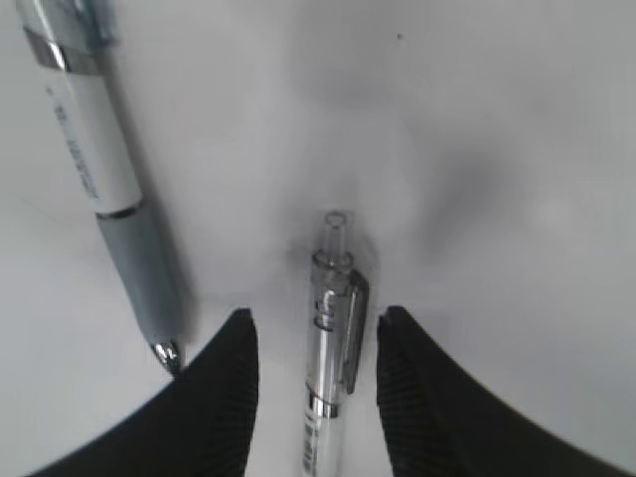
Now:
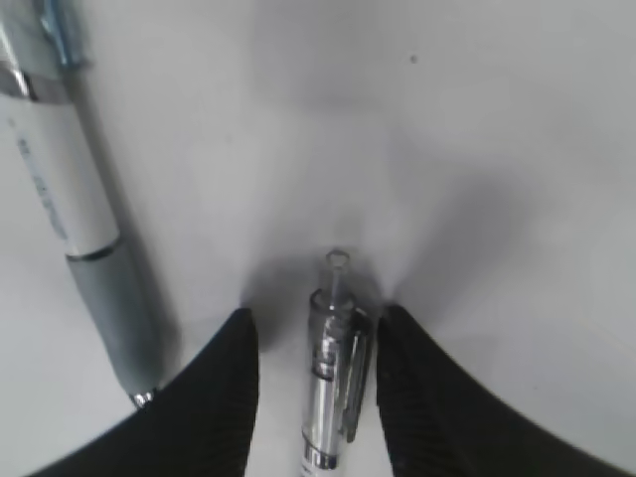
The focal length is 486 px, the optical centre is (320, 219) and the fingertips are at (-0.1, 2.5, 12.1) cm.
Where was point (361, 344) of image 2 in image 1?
[358, 301]
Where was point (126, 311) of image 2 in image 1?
[149, 267]
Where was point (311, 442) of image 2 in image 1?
[314, 392]
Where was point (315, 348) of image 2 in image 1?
[317, 301]
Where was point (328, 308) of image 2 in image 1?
[328, 264]
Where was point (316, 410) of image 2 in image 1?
[318, 361]
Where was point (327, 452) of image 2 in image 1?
[329, 401]
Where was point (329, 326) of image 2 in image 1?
[330, 280]
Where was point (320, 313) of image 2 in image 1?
[321, 268]
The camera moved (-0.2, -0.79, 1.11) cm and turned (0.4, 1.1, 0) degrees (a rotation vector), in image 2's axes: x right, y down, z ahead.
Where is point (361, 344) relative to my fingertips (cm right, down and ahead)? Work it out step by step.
In image 1: (358, 301)
Lens distortion: small
Without the rotation = (358, 301) rotated by (-0.4, -1.1, 0) degrees = (349, 304)
Shift in y = 304 - 344 = -40 px
Pixels from centre = 304 - 219 = 85 px
Depth = (focal length · move down - pixels from centre · move ahead) / shift = (486 · (-0.79) - 85 · 1.11) / (-40) = (-383.94 - 94.35) / (-40) = -478.29 / (-40) = 12.0 cm
Right of the camera = (x - centre x) · depth / focal length = (361 - 320) · 12.0 / 486 = 1.0 cm
Down from the camera = (y - centre y) · depth / focal length = (344 - 219) · 12.0 / 486 = 3.1 cm
Offset = (right, down, depth) - fingertips = (1.0, 3.1, 12.0) - (-0.1, 2.5, 12.1) = (1.1, 0.6, -0.1) cm
Between the fingers? yes
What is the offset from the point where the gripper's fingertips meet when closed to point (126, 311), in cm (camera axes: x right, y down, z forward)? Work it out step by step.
In image 1: (149, 267)
Lens distortion: small
Without the rotation = (149, 267) rotated by (-0.4, -1.1, 0) degrees = (138, 271)
Shift in y = 271 - 311 = -40 px
Pixels from centre = 271 - 219 = 52 px
Depth = (focal length · move down - pixels from centre · move ahead) / shift = (486 · (-0.79) - 52 · 1.11) / (-40) = (-383.94 - 57.72) / (-40) = -441.66 / (-40) = 11.0 cm
Right of the camera = (x - centre x) · depth / focal length = (126 - 320) · 11.0 / 486 = -4.4 cm
Down from the camera = (y - centre y) · depth / focal length = (311 - 219) · 11.0 / 486 = 2.1 cm
Offset = (right, down, depth) - fingertips = (-4.4, 2.1, 11.0) - (-0.1, 2.5, 12.1) = (-4.3, -0.4, -1.1) cm
Between the fingers? maybe
